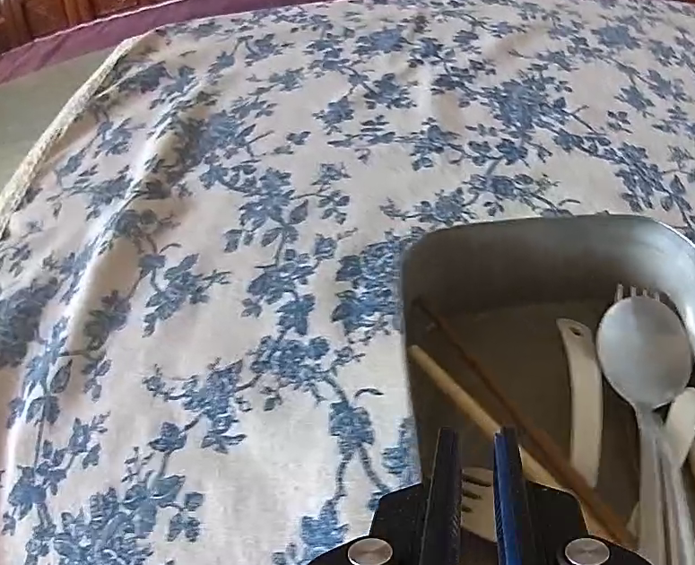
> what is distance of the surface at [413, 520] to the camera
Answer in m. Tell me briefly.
The range from the camera to the surface at [413, 520] is 0.090 m.
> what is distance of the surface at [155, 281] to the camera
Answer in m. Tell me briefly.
The range from the camera to the surface at [155, 281] is 0.302 m.
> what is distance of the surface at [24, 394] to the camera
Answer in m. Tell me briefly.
The range from the camera to the surface at [24, 394] is 0.260 m.
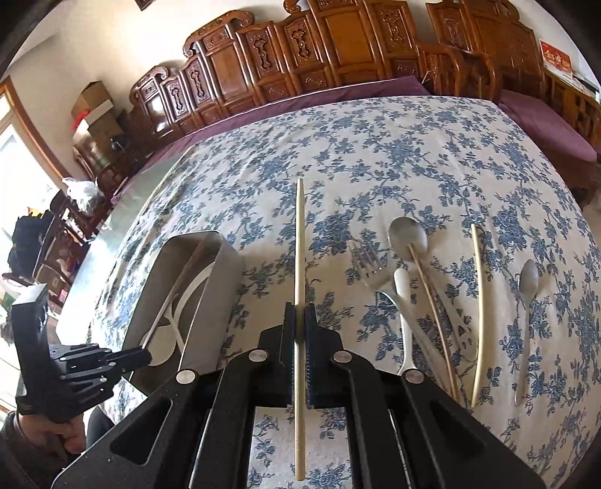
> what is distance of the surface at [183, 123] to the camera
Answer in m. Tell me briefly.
The range from the camera to the surface at [183, 123] is 1.308 m.
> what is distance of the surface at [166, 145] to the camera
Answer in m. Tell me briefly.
The range from the camera to the surface at [166, 145] is 1.444 m.
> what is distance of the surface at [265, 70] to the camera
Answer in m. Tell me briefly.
The range from the camera to the surface at [265, 70] is 0.968 m.
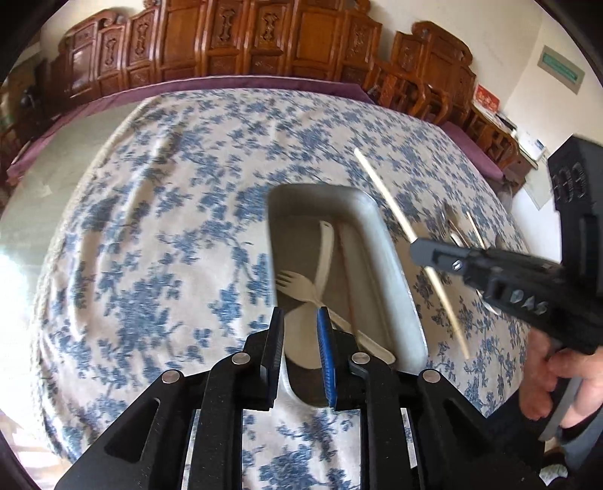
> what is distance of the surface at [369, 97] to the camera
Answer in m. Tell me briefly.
The range from the camera to the surface at [369, 97] is 0.943 m.
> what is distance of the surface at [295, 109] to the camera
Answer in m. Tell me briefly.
The range from the camera to the surface at [295, 109] is 0.461 m.
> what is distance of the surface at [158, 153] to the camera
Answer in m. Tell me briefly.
The range from the camera to the surface at [158, 153] is 0.302 m.
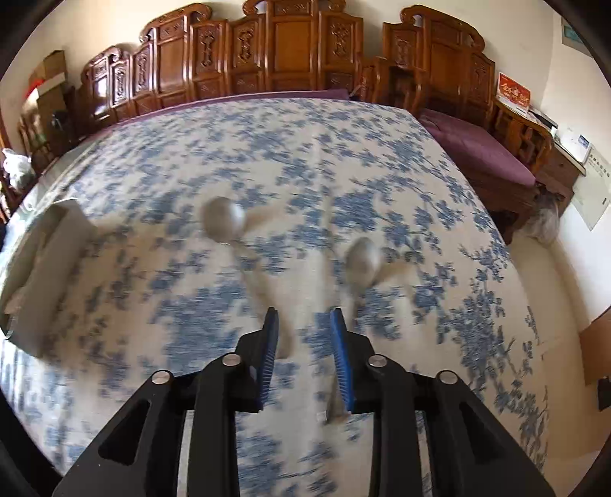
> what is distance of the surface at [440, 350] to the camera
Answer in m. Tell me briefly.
The range from the camera to the surface at [440, 350] is 0.148 m.
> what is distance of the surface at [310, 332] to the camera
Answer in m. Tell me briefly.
The range from the camera to the surface at [310, 332] is 0.161 m.
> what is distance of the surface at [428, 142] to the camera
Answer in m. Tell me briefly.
The range from the camera to the surface at [428, 142] is 0.371 m.
